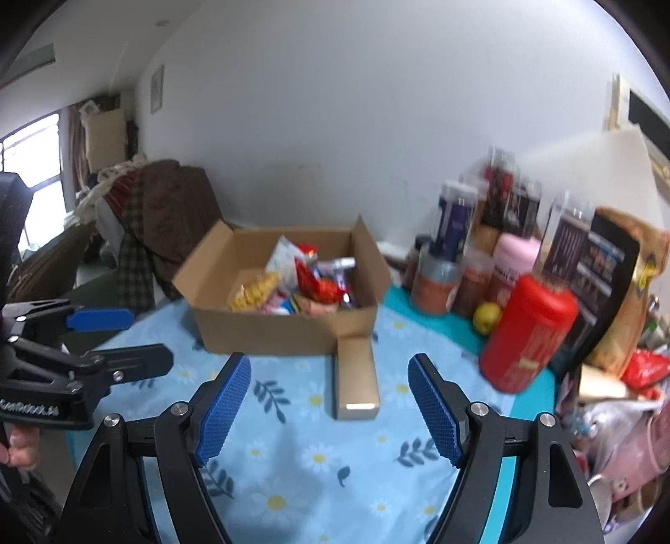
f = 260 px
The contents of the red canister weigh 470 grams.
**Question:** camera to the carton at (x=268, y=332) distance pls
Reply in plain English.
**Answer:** The z-distance from the camera to the carton at (x=268, y=332) is 0.305 m.

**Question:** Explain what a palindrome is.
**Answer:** A palindrome is a word or phrase that reads the same forwards and backwards.

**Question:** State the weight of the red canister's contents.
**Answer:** The red canister's contents weigh 470 grams.

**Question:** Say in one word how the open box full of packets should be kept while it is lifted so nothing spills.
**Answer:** Upright

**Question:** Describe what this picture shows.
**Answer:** A gripper with blue pads reaches over a table with a light blue daisy-print cloth, where an open cardboard box of packaged snacks sits beside a small gold box and a cluster of jars and containers.

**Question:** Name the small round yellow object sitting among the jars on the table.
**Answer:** A lemon or similar yellow fruit

